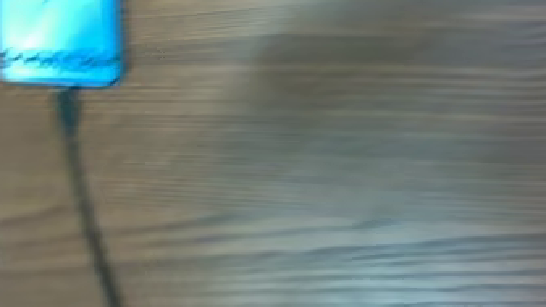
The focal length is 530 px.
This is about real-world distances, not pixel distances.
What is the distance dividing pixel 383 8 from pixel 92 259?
21.5 cm

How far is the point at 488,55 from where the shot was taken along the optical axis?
234 mm

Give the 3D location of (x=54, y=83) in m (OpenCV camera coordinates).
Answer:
(-0.117, -0.038, 0.266)

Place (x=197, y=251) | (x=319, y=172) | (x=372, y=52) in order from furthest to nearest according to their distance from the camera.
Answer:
(x=197, y=251), (x=319, y=172), (x=372, y=52)

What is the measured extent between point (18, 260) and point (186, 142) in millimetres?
149

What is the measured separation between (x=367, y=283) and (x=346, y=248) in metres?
0.022

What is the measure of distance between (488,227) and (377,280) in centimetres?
5.8

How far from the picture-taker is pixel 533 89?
23.5 centimetres

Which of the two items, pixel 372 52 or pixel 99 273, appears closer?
pixel 372 52

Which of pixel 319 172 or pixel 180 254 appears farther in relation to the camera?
pixel 180 254

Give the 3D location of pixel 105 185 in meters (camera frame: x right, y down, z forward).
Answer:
(-0.096, 0.018, 0.290)

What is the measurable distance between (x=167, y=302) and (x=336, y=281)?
10.1 cm

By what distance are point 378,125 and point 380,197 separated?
0.036 m

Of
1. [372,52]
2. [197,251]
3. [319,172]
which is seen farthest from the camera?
[197,251]

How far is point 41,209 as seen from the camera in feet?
0.998

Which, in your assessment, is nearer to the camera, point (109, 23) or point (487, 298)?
point (109, 23)

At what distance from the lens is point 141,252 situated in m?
0.300

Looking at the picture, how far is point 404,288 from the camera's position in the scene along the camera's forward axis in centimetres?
27.6

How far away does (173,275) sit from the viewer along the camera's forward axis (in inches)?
11.85

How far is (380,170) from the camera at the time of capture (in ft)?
0.848

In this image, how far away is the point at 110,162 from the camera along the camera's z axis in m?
0.284

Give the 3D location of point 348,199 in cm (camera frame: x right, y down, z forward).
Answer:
(3.6, 2.2, 26.6)

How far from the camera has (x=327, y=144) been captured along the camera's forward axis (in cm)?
25.9
